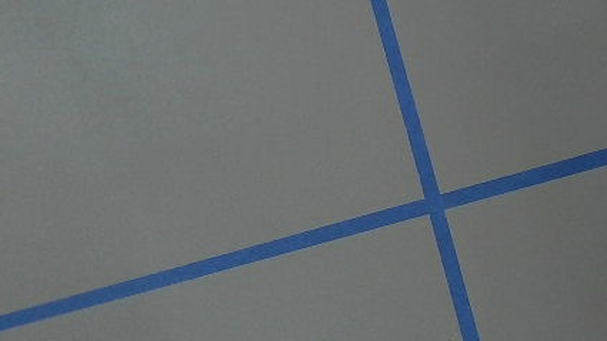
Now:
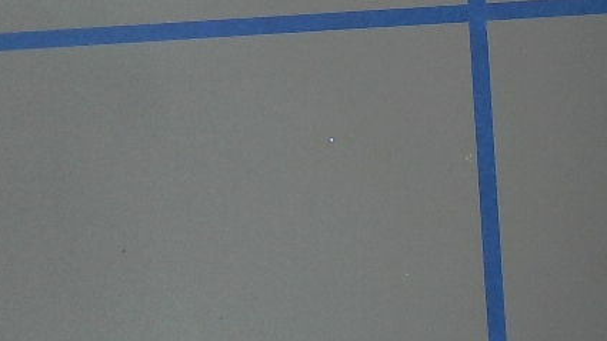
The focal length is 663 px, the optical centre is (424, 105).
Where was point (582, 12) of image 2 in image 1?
[527, 184]
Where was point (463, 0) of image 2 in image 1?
[420, 196]
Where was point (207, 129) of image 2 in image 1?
out of view
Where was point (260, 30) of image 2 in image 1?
[248, 260]
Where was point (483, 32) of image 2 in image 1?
[443, 221]
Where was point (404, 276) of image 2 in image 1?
out of view
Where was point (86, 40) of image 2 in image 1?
[102, 299]
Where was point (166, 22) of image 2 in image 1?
[166, 268]
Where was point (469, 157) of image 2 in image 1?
[455, 339]
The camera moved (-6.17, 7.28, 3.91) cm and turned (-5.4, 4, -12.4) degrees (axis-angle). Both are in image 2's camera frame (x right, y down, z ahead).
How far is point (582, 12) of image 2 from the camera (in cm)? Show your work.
Match in image 1: (527, 184)
Lens distortion: small
Without the rotation = (527, 184) rotated by (5.4, -4, 12.4) degrees = (467, 136)
Parallax in y = 136 - 12 = 124 px
Pixels from centre = 136 - 105 = 31 px
Depth = (focal length · move down - pixels from centre · move ahead) / parallax = (663 · 7.28 - 31 · 3.91) / 124 = (4826.64 - 121.21) / 124 = 4705.43 / 124 = 37.9 cm
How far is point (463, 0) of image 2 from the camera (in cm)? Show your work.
Match in image 1: (420, 196)
Lens distortion: small
Without the rotation = (420, 196) rotated by (5.4, -4, 12.4) degrees = (361, 126)
Parallax in y = 126 - 0 = 126 px
Pixels from centre = 126 - 105 = 21 px
Depth = (focal length · move down - pixels from centre · move ahead) / parallax = (663 · 7.28 - 21 · 3.91) / 126 = (4826.64 - 82.11) / 126 = 4744.53 / 126 = 37.7 cm
